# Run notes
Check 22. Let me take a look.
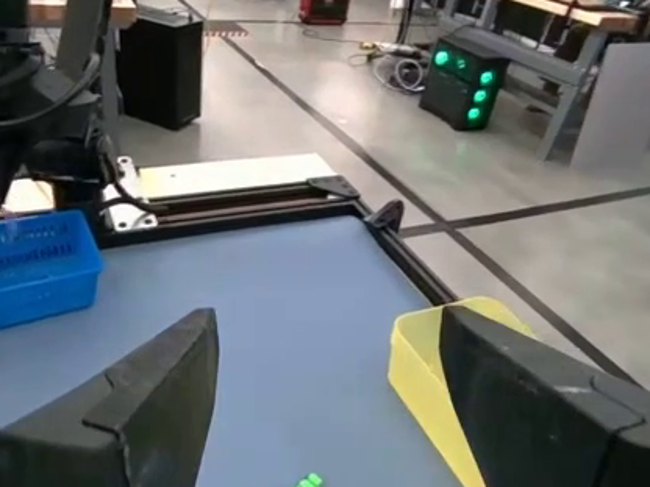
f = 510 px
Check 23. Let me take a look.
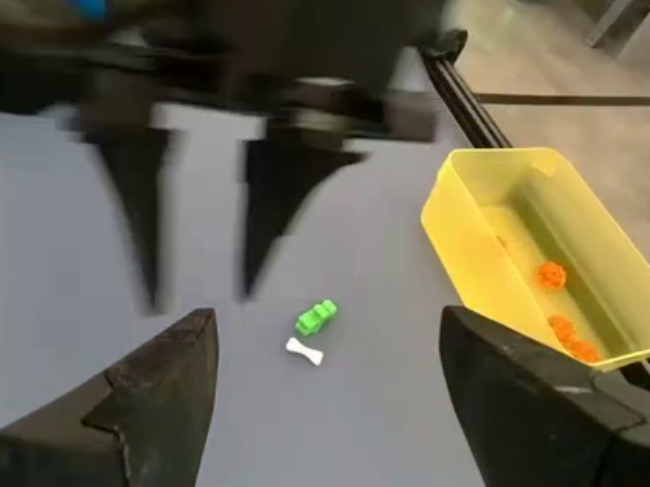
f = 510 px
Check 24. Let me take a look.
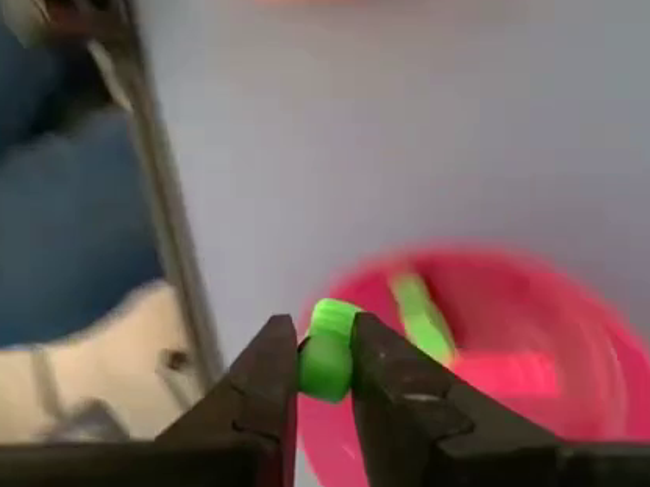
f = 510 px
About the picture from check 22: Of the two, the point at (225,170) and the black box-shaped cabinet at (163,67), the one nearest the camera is the point at (225,170).
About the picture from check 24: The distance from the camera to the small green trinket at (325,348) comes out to 102 mm.
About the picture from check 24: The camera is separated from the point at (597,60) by 164 mm.
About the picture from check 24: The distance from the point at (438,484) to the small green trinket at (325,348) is 43 mm.
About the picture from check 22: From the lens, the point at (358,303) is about 590 mm away.
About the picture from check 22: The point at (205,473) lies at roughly 387 mm from the camera.
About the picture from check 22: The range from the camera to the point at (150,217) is 627 mm.
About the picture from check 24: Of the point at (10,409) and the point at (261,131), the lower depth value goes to the point at (261,131).
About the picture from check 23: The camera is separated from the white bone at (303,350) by 334 mm.
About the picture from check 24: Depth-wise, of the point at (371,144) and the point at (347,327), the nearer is the point at (347,327).
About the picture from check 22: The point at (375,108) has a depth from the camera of 3637 mm.
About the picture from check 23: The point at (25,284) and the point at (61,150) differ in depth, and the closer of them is the point at (25,284).
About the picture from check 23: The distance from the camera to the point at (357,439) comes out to 315 mm.
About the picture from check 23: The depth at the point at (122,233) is 346 mm.
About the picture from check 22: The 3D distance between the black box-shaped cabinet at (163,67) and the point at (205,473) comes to 2621 mm.
